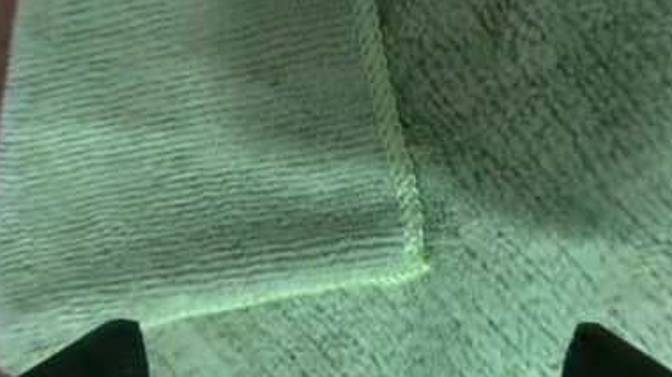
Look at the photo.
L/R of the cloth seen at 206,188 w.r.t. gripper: Left.
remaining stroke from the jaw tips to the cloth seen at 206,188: 5 cm.
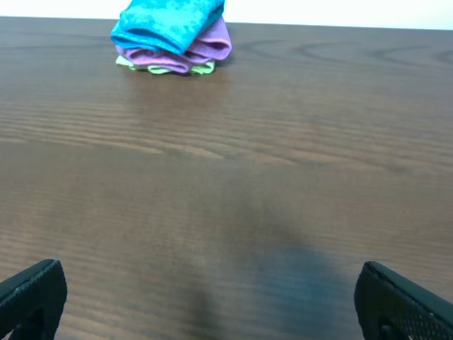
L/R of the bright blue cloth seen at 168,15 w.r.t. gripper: Left.
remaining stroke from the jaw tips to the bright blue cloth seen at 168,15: 36 cm.
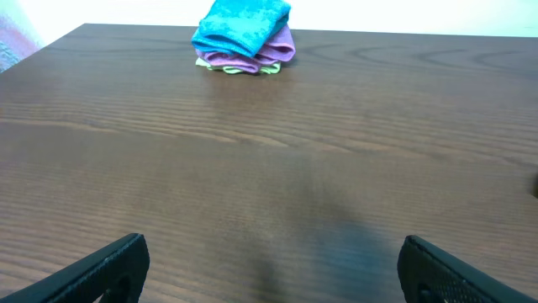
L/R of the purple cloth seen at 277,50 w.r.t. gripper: Right.
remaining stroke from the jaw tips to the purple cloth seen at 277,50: 38 cm.
